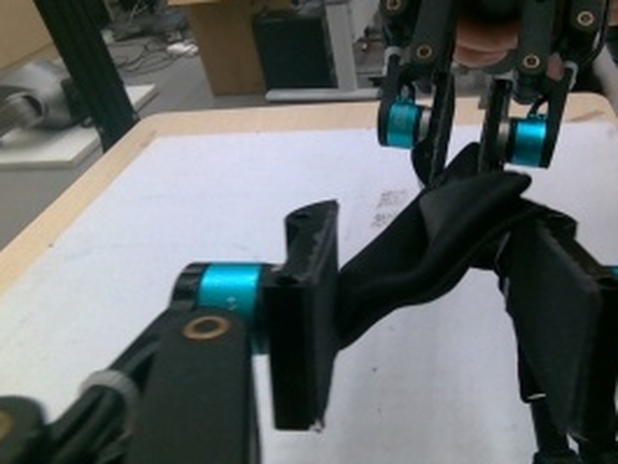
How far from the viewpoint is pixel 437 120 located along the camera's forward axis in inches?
6.13

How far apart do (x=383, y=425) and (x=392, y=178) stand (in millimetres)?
241

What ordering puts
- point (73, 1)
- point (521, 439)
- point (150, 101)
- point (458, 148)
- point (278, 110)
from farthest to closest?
1. point (150, 101)
2. point (73, 1)
3. point (278, 110)
4. point (458, 148)
5. point (521, 439)

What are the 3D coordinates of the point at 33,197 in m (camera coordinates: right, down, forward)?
(-0.970, -0.127, 1.937)

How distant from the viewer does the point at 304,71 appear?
213.9cm

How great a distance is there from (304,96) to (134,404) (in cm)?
218.5

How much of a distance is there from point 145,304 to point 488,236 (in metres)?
0.34

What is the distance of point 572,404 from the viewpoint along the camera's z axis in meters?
0.07

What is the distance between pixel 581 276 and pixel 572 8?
0.12 m

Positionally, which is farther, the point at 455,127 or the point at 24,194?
the point at 24,194

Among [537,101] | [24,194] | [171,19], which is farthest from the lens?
[171,19]

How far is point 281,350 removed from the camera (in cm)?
7.9

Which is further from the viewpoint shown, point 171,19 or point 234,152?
point 171,19

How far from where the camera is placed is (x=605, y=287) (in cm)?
6.5

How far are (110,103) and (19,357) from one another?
1107 millimetres

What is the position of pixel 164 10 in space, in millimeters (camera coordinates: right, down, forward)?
(-902, -1403, 3297)

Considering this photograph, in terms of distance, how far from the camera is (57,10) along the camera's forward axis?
1.22 meters

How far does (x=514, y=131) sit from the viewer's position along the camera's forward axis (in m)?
0.15

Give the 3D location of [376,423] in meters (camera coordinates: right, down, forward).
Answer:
(0.037, 0.104, 0.274)

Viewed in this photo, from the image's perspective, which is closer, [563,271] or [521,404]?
[563,271]

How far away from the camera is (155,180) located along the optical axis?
20.89 inches

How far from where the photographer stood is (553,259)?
0.08 metres

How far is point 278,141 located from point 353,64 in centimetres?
161.3
